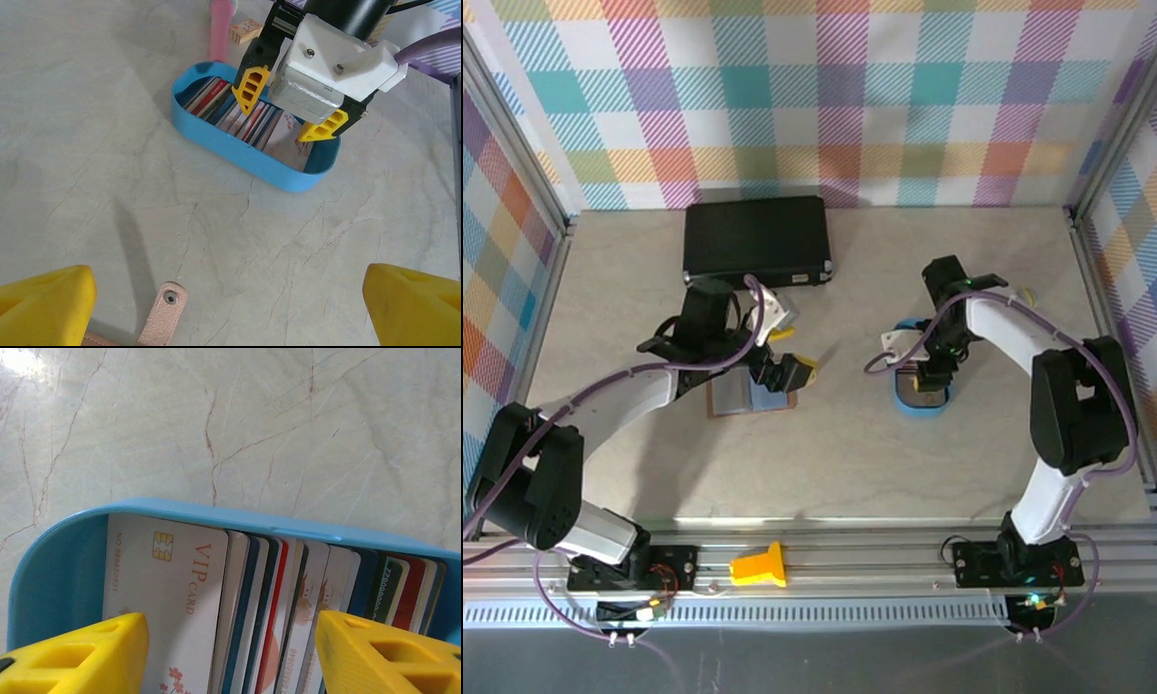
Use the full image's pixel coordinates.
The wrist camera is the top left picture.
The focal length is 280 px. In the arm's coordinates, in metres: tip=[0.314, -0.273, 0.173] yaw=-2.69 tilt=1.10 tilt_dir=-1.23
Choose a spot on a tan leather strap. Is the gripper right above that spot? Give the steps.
Tan leather strap: pixel (161, 318)
Spot straight below the gripper: (187, 338)
Gap right in the image ≈ -0.020 m
Gap up in the image ≈ 0.011 m
Image right, in the arm's axes = (cos(yaw), sin(yaw)) = (cos(-2.69), sin(-2.69)) = (-0.900, -0.436)
Image up, in the arm's axes = (-sin(yaw), cos(yaw)) = (0.436, -0.900)
Move = gap right · image right + gap up · image up = -0.020 · (-0.900, -0.436) + 0.011 · (0.436, -0.900) = (0.023, -0.001) m
Target = tip + move = (0.314, -0.273) + (0.023, -0.001) = (0.337, -0.274) m
Length of the move = √(0.023² + (-0.001)²) = 0.023 m
Lined up (within 0.02 m)? 0.023 ≥ 0.02, so no
